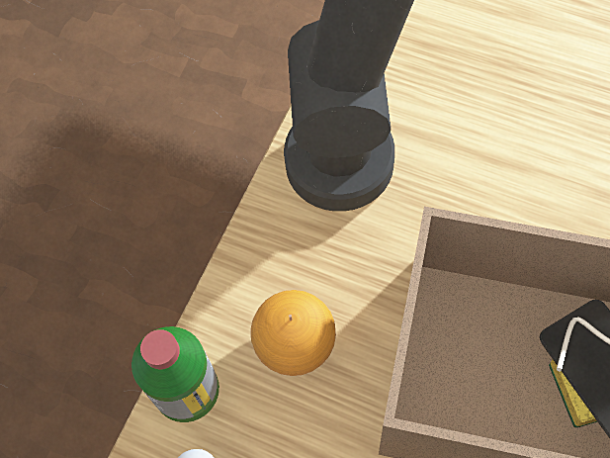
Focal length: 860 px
[request] So how far away from us is the bottle seen at <175, 374> in this picture, in centimeters? Format: JSON
[reply] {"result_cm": 72.4}
[request] Camera-to-spot at <25, 136> range, in centimeters? Format: JSON
[reply] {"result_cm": 171.6}
[request] Is it more than 50 cm from the camera to the spot at <392, 58>? Format: JSON
[reply] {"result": true}
[request] Tell me how far into the scene the spot at <600, 137> sits, measured from the camera. Answer in centimeters. Format: JSON
[reply] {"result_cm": 92.9}
[request] What distance separates the spot at <365, 116> from the camera, in centimeters? Format: JSON
[reply] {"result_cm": 75.7}
